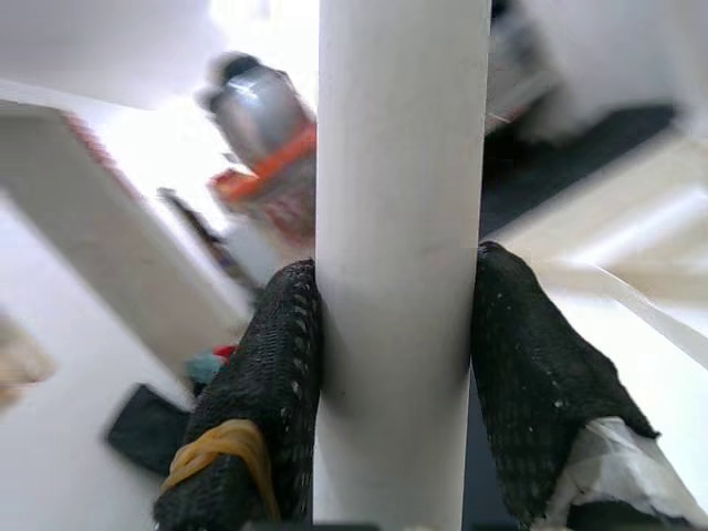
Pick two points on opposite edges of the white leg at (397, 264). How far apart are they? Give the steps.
Actual size ≈ 2.9 cm
Endpoints: (317, 262), (475, 266)
Size in the image = √((475 - 317)² + (266 - 262)²) = 158 px
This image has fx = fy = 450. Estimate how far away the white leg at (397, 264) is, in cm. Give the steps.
Depth = focal length · actual size / size in the image = 450 · 2.9 / 158 = 8.3 cm
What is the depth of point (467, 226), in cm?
7.8
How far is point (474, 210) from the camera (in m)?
0.08
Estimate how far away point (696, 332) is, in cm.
28.8
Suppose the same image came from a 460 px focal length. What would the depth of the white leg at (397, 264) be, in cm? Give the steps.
Depth = focal length · actual size / size in the image = 460 · 2.9 / 158 = 8.4 cm
